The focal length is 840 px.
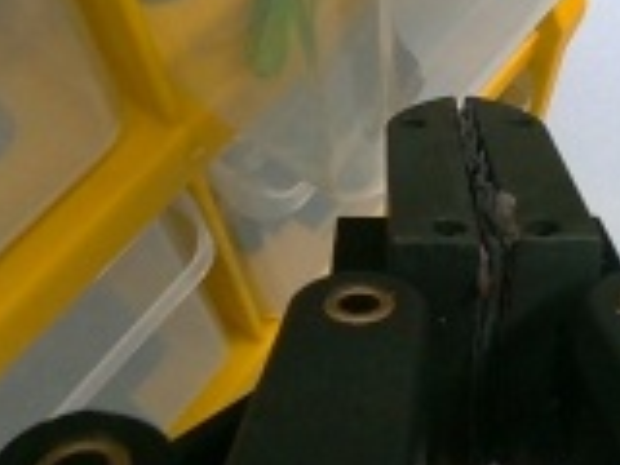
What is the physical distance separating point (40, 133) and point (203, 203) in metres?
0.038

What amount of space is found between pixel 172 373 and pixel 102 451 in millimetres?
119

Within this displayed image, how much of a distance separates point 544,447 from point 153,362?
100mm

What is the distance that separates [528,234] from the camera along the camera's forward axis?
3.20 inches

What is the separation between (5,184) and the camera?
0.106m

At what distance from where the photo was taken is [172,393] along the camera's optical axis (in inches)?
7.44

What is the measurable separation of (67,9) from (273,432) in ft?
0.193

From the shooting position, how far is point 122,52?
0.105 meters

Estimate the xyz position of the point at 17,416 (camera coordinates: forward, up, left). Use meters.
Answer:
(0.125, -0.025, 0.041)

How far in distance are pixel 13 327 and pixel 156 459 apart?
0.060 metres

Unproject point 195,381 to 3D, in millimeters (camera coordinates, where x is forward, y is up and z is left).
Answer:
(196, -33, 25)

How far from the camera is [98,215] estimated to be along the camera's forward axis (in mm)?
118

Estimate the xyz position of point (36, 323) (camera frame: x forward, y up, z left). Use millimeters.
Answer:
(118, -12, 36)

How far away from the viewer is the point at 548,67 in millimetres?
251

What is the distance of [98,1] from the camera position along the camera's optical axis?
97 millimetres

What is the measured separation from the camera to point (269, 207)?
13.7 centimetres

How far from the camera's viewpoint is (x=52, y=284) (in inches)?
4.60
